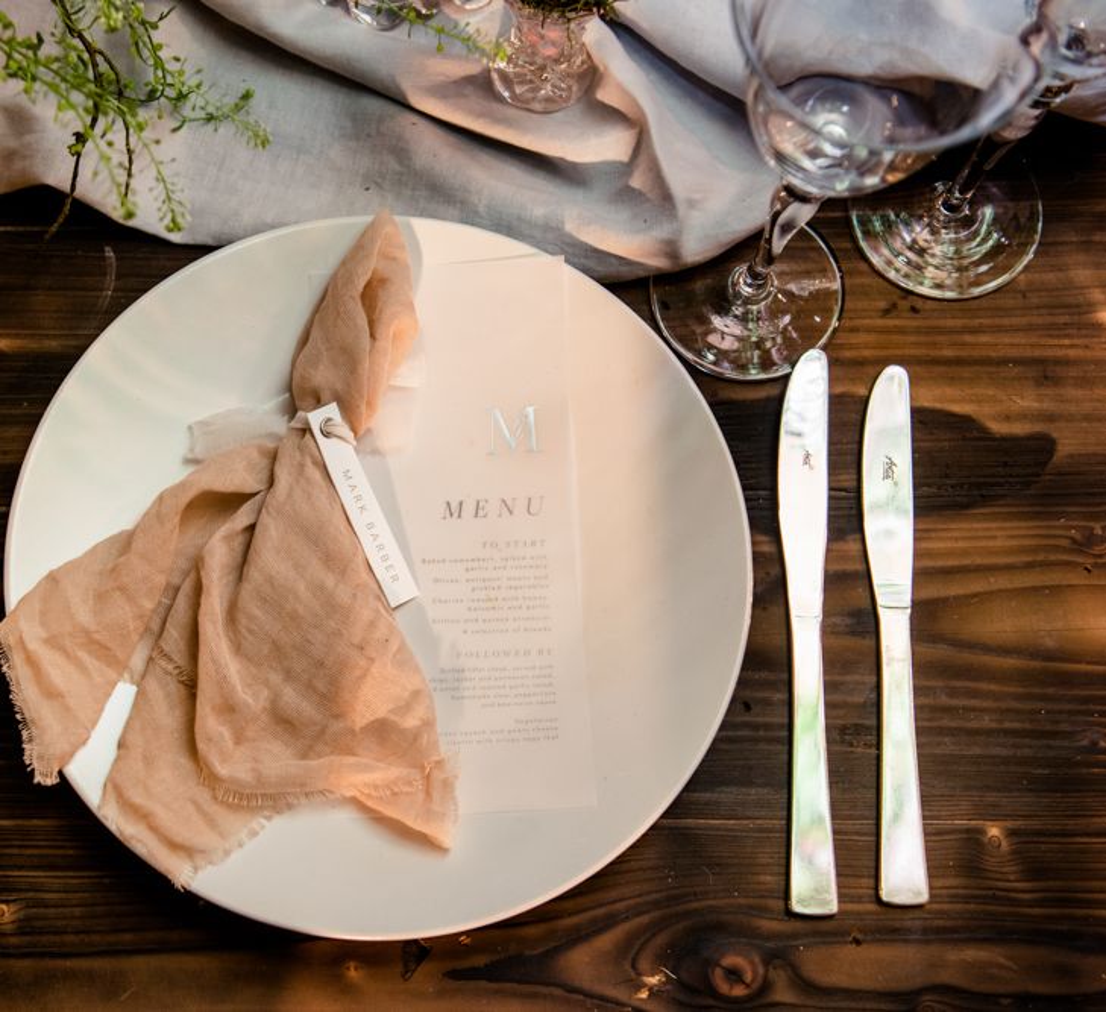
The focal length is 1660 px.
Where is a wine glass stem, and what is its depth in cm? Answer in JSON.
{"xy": [772, 243], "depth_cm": 63.2}
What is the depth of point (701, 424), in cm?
61.8
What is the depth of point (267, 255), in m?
0.630
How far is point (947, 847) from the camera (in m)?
0.606
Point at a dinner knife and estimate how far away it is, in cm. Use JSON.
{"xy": [809, 631], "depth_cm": 61.7}
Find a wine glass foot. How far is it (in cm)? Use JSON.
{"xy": [751, 320], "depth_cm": 66.7}
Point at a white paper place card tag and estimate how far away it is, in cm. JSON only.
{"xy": [361, 507], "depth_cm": 60.7}
